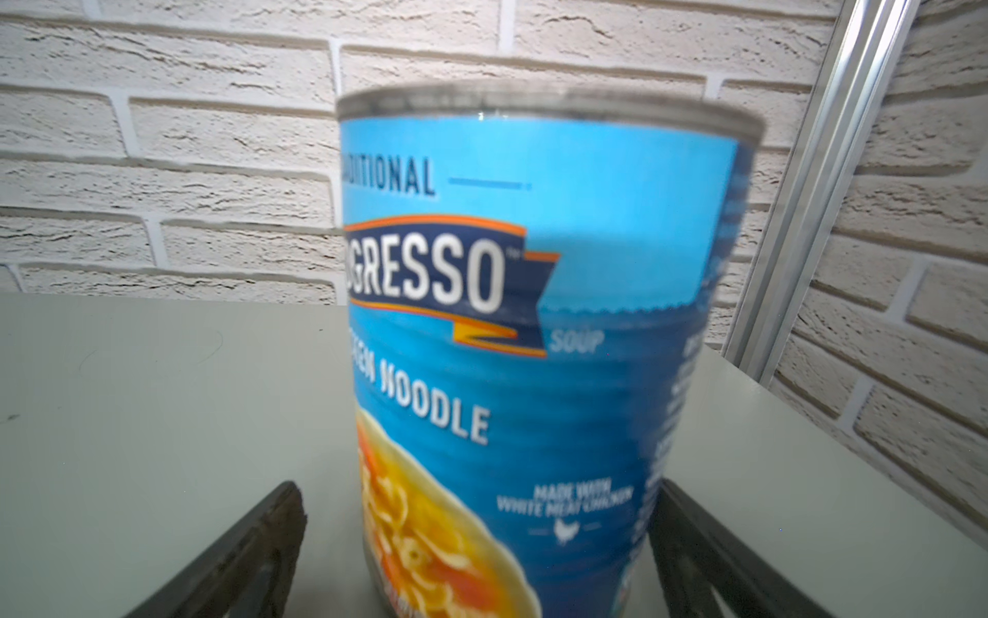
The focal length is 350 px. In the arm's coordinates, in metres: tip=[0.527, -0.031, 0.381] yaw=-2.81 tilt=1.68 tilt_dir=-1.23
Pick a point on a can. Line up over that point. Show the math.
Can: at (543, 211)
Going straight down, the gripper lands at: (465, 564)
Error right in the picture ~ 0.007 m
Error up in the picture ~ -0.019 m (as if seen from straight overhead; perspective puts the point's pixel above the landing spot)
Picture right, in the arm's axes = (cos(yaw), sin(yaw)) = (cos(-2.81), sin(-2.81)) = (-0.946, -0.326)
Picture up, in the arm's axes = (-sin(yaw), cos(yaw)) = (0.326, -0.946)
Move = error right * picture right + error up * picture up = 0.007 * (-0.946, -0.326) + (-0.019) * (0.326, -0.946) = (-0.013, 0.016) m
Goal = tip + move = (0.527, -0.031) + (-0.013, 0.016) = (0.514, -0.015) m
Distance to move = sqrt((-0.013)**2 + 0.016**2) = 0.021 m
Lined up to begin with (within 0.02 m)? 0.021 >= 0.02, so no
